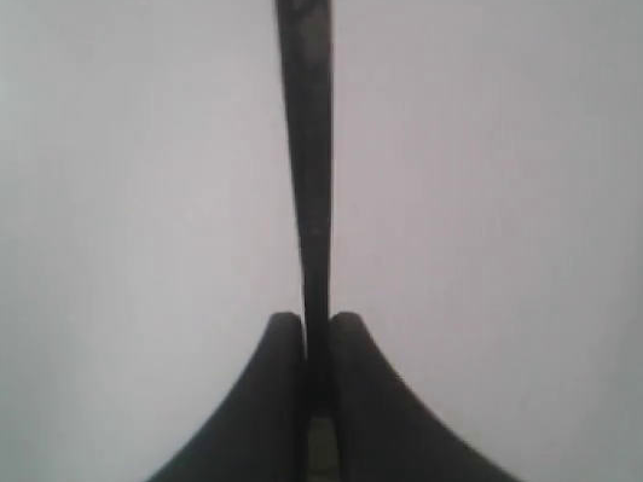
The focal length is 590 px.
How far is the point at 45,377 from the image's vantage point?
30.6 centimetres

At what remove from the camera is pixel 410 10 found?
0.273 metres

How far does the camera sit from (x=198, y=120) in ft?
0.969

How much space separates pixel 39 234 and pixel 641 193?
0.286 meters

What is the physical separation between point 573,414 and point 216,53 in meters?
0.232

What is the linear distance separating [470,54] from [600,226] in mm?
93

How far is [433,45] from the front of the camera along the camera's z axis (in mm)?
271

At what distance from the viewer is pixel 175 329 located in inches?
11.44

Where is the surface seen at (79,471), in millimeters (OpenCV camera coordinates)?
(-120, 115, 298)

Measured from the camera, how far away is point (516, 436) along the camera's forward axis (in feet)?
0.836

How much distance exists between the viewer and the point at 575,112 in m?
0.260

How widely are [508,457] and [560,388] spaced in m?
0.036

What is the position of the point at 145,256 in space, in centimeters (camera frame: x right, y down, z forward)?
(-8.8, 0.8, 29.6)

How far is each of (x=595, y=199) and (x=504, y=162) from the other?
4.0 cm

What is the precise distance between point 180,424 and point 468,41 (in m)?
0.223

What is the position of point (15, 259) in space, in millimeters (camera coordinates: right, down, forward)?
(-161, 10, 312)

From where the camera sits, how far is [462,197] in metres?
0.267

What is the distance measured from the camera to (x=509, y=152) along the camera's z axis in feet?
0.868
